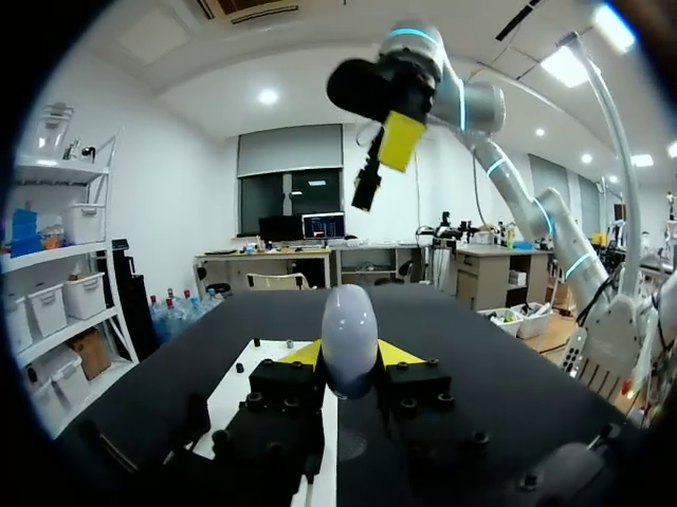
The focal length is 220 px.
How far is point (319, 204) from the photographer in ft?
9.75

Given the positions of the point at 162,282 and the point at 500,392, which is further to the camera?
the point at 162,282

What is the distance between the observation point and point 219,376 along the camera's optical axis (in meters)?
0.24

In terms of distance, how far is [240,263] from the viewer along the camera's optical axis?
103.33 inches

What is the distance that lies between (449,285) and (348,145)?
2.21 m

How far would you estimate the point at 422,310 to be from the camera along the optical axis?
504mm

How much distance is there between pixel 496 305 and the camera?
63.90 inches

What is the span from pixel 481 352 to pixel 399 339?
0.15 meters

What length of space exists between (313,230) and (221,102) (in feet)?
6.48

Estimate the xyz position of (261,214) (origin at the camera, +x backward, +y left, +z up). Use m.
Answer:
(-2.998, 1.253, 0.620)

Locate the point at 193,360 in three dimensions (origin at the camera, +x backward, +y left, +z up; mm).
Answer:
(-270, 255, -168)

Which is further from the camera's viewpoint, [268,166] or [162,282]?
[268,166]

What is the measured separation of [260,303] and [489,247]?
2.12 m

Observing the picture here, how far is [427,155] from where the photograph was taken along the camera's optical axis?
104.92 inches

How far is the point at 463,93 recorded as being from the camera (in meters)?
0.25

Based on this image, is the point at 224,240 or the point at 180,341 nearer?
the point at 180,341

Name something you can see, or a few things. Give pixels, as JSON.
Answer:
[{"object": "case", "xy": [349, 338]}]

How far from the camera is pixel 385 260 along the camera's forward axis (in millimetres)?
2657
